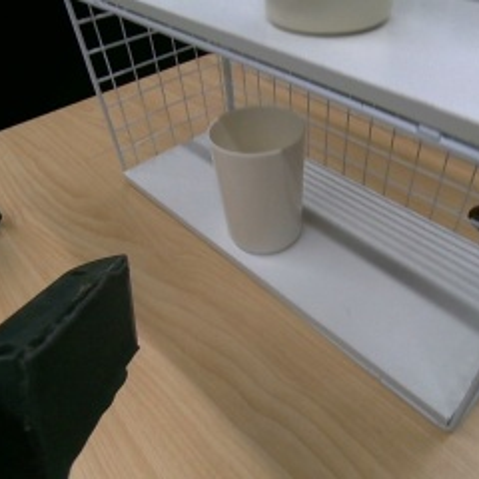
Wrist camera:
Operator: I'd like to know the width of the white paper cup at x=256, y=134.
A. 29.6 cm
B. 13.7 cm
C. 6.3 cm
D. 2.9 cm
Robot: C
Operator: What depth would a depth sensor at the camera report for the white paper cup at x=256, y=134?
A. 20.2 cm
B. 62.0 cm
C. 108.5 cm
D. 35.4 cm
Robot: D
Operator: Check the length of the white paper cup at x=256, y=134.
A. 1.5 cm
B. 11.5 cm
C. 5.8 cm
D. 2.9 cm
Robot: B
